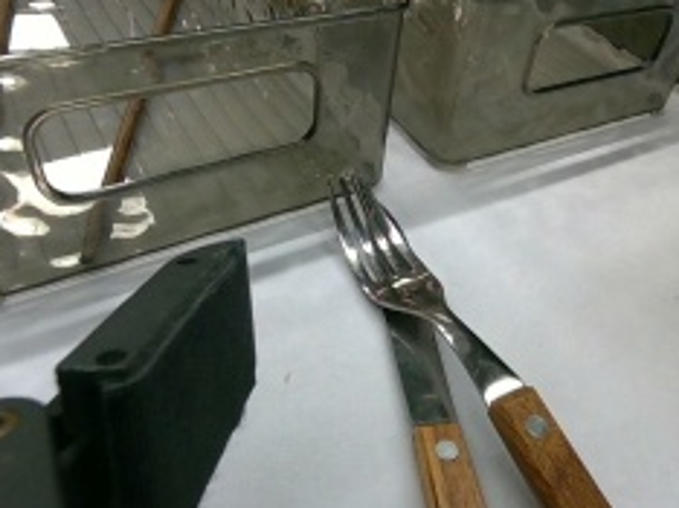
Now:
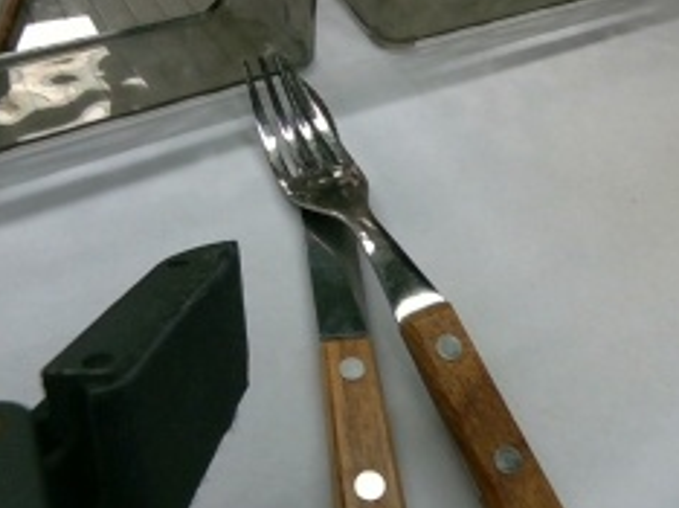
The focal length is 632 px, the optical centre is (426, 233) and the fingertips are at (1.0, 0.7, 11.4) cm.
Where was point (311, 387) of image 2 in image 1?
[409, 469]
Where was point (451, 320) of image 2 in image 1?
[535, 402]
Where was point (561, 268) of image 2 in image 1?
[621, 359]
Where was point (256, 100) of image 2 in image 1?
[338, 214]
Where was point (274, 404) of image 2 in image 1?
[373, 488]
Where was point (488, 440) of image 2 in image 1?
out of view
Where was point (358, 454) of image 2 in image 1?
out of view
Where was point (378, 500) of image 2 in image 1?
out of view
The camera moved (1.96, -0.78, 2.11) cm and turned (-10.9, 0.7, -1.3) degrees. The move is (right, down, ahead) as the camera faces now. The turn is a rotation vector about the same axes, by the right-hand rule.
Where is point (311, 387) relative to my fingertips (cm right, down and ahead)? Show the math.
In image 1: (409, 469)
Lens distortion: small
Without the rotation = (409, 469) rotated by (10.9, -0.7, 1.3) degrees = (399, 339)
Shift in x = 399 - 311 = 88 px
Pixels from centre = 399 - 426 = -27 px
Depth = (focal length · move right - pixels from centre · move ahead) / shift = (632 · 1.96 - (-27) · 2.11) / 88 = (1238.72 - (-56.97)) / 88 = 1295.69 / 88 = 14.7 cm
Right of the camera = (x - centre x) · depth / focal length = (311 - 426) · 14.7 / 632 = -2.7 cm
Down from the camera = (y - centre y) · depth / focal length = (387 - 233) · 14.7 / 632 = 3.6 cm
From the fingertips = (right, down, depth) - fingertips = (-2.7, 3.6, 14.7) - (1.0, 0.7, 11.4) = (-3.7, 2.9, 3.3) cm
Between the fingers? no
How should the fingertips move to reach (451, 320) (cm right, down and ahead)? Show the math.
In image 1: (535, 402)
Lens distortion: small
Without the rotation = (535, 402) rotated by (10.9, -0.7, 1.3) degrees = (521, 280)
Shift in x = 521 - 451 = 70 px
Pixels from centre = 521 - 426 = 95 px
Depth = (focal length · move right - pixels from centre · move ahead) / shift = (632 · 1.96 - 95 · 2.11) / 70 = (1238.72 - 200.45) / 70 = 1038.27 / 70 = 14.8 cm
Right of the camera = (x - centre x) · depth / focal length = (451 - 426) · 14.8 / 632 = 0.6 cm
Down from the camera = (y - centre y) · depth / focal length = (320 - 233) · 14.8 / 632 = 2.0 cm
From the fingertips = (right, down, depth) - fingertips = (0.6, 2.0, 14.8) - (1.0, 0.7, 11.4) = (-0.4, 1.3, 3.4) cm
Between the fingers? no
